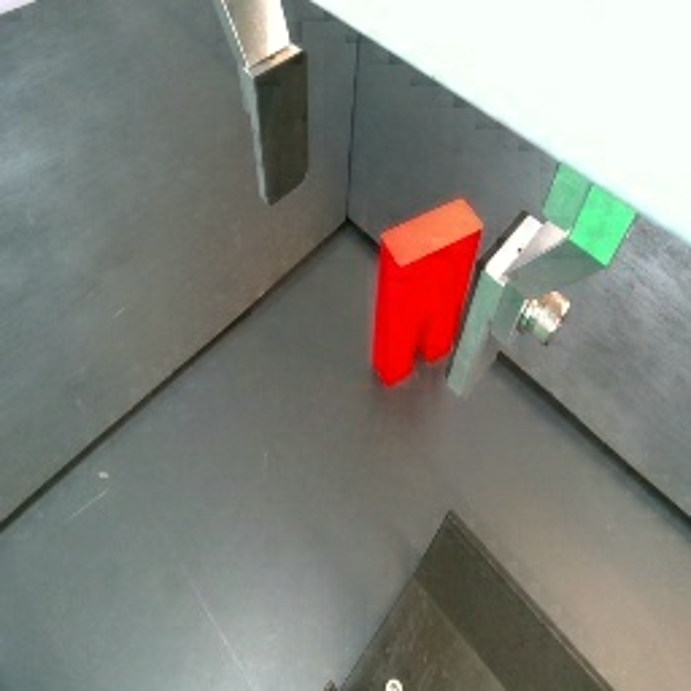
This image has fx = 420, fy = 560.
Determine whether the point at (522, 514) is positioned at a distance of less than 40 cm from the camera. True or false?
true
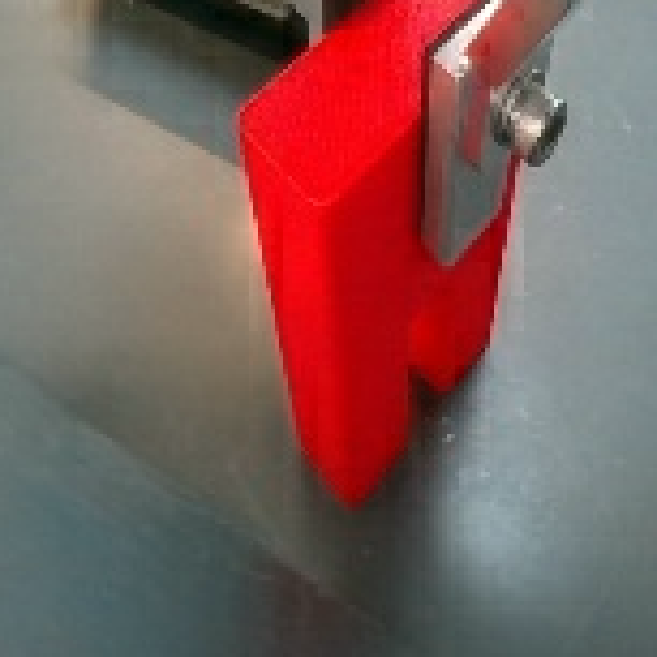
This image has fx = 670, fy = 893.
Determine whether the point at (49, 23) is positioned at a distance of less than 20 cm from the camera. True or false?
false
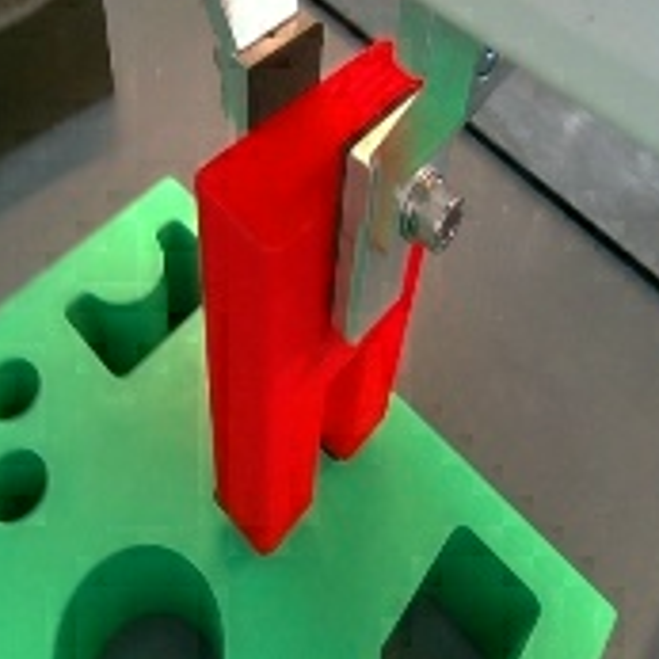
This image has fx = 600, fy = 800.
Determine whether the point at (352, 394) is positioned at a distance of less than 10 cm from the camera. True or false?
false
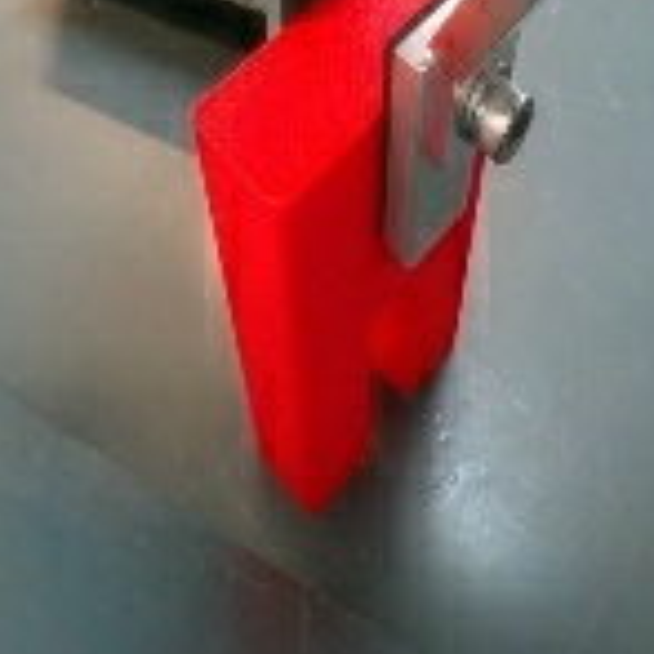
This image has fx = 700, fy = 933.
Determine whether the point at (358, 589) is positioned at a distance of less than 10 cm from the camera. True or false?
false
